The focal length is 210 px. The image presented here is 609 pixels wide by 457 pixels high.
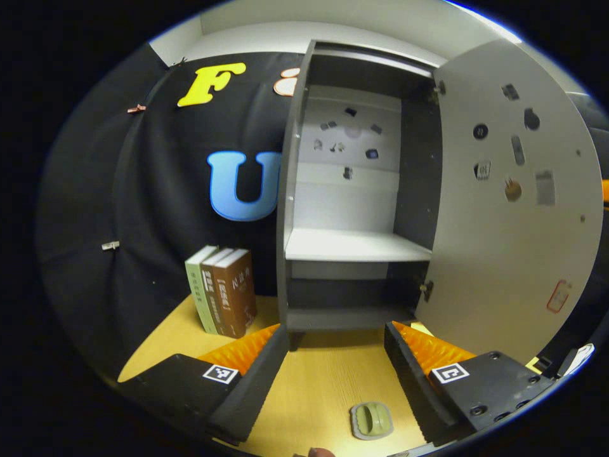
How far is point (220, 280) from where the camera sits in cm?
48.5

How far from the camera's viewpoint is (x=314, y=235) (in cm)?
57.6

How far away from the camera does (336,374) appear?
0.367 m

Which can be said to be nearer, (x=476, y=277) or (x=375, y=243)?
(x=476, y=277)

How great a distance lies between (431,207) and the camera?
0.454 metres

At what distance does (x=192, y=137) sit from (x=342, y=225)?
76.0 cm

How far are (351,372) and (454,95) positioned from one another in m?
0.815

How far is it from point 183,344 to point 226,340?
0.496ft

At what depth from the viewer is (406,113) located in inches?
22.44

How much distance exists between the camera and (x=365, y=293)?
562 millimetres

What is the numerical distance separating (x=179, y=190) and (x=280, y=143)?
0.476m

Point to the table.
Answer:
(324, 393)

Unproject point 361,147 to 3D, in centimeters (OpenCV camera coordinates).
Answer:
(19.6, -33.2, 65.3)

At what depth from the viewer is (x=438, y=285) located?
364mm

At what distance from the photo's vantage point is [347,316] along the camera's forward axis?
0.449 metres

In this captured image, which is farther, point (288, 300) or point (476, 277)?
point (288, 300)

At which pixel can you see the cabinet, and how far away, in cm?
(349, 254), 40.2 cm

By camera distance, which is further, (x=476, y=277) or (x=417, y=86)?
(x=417, y=86)

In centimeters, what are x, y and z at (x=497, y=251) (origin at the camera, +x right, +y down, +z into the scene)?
(30.8, 4.2, 21.6)
